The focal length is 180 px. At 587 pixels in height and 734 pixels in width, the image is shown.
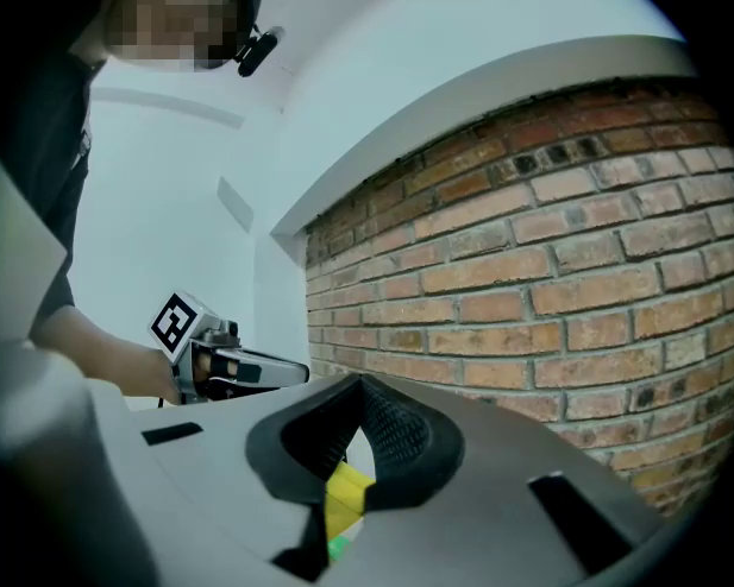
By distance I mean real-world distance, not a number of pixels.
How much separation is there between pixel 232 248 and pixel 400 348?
775 mm

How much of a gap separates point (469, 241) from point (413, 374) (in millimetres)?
293

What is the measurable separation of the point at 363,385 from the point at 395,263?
0.345 metres

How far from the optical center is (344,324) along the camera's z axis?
525 mm

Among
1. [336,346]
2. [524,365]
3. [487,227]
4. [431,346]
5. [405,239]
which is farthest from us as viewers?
[336,346]

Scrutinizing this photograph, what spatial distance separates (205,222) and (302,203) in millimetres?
506

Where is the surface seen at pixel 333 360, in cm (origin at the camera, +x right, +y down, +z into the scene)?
(-10.7, 21.7, 55.2)

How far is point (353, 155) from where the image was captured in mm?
329

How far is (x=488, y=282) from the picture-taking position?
27.5 centimetres

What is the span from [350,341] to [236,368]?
14.24 inches

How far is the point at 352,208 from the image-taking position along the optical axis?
0.522 metres

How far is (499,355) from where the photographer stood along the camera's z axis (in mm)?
255

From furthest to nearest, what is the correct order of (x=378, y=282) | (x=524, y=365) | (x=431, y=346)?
(x=378, y=282) > (x=431, y=346) > (x=524, y=365)

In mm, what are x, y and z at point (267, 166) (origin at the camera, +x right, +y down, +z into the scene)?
(-440, -559, 627)

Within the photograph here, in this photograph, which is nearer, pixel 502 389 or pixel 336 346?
pixel 502 389

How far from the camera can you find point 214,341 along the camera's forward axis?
166 mm

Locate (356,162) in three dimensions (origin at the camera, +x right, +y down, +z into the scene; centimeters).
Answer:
(-2.4, -29.9, 35.1)

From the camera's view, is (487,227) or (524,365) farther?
(487,227)

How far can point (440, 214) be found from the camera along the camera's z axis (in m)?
0.336

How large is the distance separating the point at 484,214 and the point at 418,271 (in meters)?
0.173

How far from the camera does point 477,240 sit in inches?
11.34

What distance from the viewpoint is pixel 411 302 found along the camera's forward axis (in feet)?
1.248
